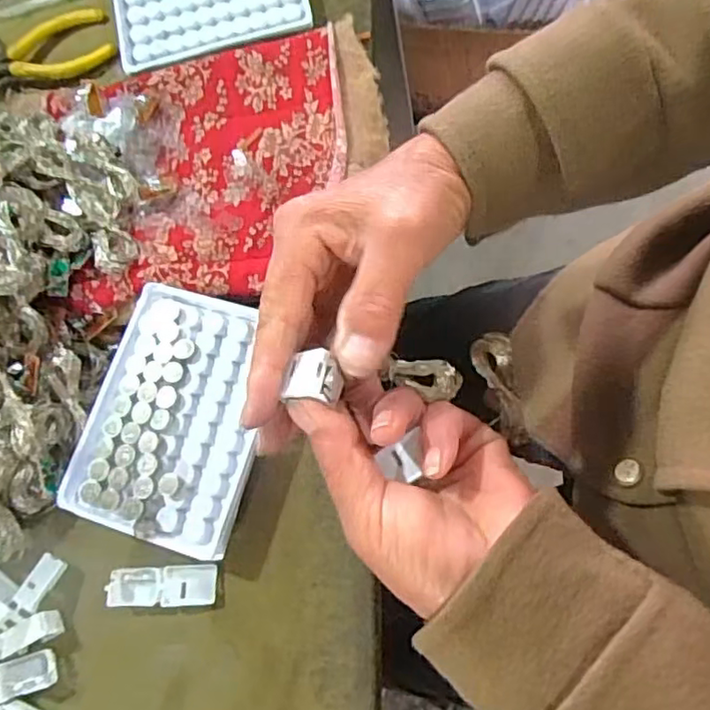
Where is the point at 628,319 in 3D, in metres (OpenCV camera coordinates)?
(0.171, -0.022, 0.374)

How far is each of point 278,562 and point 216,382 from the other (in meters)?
0.101

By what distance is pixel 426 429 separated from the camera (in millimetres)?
257

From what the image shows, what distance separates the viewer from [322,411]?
24.7 cm

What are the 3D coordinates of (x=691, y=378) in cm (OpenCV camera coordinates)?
(13.3, 0.9, 23.7)

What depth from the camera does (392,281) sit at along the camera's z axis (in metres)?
0.237

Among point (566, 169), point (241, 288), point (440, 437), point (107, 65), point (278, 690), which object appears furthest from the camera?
point (107, 65)

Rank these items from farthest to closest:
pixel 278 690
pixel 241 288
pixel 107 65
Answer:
pixel 107 65, pixel 241 288, pixel 278 690

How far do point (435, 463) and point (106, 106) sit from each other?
312 millimetres

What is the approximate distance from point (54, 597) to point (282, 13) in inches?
14.74

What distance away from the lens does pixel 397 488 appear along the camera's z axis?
9.64 inches

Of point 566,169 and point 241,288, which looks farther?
point 241,288

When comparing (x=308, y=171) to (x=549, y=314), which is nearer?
(x=308, y=171)

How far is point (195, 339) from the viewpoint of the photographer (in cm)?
35.0

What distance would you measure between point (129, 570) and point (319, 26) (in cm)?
34.2

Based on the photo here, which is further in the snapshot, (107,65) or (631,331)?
(107,65)

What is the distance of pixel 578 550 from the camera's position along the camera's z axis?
0.235 meters

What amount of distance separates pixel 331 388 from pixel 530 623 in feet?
0.370

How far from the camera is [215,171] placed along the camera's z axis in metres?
0.379

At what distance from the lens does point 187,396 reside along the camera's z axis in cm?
34.3

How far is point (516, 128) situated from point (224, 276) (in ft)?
0.601

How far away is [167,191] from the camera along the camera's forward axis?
38.0cm

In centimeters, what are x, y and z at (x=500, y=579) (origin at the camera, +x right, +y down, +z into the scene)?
(5.3, 8.1, 22.6)
